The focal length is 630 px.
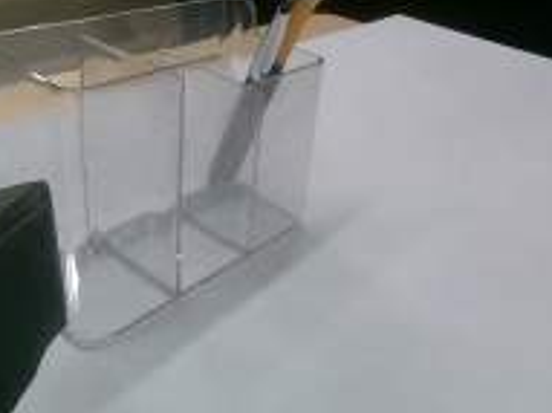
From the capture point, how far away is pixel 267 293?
0.879ft

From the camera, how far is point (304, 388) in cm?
22.6

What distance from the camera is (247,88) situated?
0.772ft

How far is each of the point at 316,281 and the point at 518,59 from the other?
40.7 cm

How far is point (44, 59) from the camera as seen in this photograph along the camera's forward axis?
0.23m

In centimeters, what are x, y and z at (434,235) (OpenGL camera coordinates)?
(8.1, -1.4, -31.5)

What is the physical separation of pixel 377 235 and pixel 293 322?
7.8 cm

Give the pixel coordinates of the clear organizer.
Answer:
(154, 163)

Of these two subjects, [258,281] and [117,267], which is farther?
[258,281]

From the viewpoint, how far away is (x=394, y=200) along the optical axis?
0.34 metres

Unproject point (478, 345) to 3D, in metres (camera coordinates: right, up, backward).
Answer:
(0.081, -0.055, -0.251)

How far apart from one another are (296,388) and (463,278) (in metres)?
0.10

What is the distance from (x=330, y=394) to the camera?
22.4 centimetres

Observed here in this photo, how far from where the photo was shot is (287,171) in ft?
0.93

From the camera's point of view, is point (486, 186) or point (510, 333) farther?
point (486, 186)

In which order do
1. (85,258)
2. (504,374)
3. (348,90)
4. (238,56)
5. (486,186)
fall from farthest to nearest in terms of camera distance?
(348,90) > (486,186) > (238,56) > (504,374) > (85,258)

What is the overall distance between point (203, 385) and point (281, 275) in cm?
7.0

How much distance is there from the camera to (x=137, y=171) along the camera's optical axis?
21.1 cm
